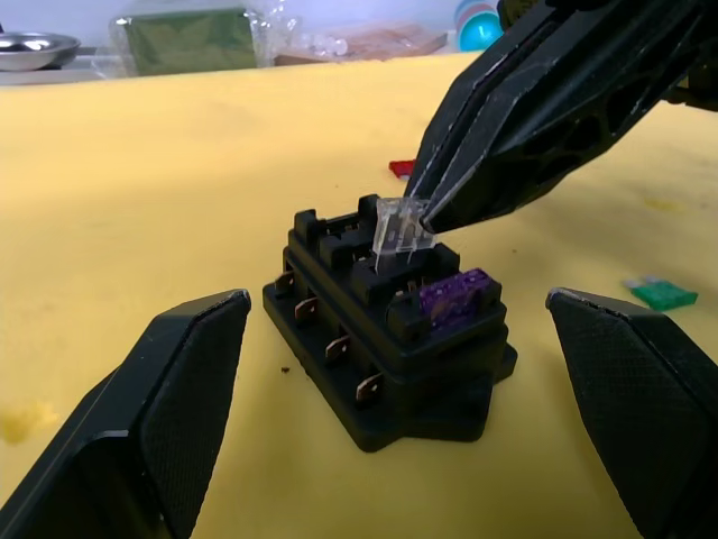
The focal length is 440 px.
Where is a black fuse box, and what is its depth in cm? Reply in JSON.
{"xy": [397, 376], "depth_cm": 10.0}
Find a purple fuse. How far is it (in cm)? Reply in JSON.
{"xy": [450, 300], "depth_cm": 9.9}
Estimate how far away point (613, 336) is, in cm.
7.8
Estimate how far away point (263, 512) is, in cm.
9.0
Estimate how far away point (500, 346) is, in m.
0.11
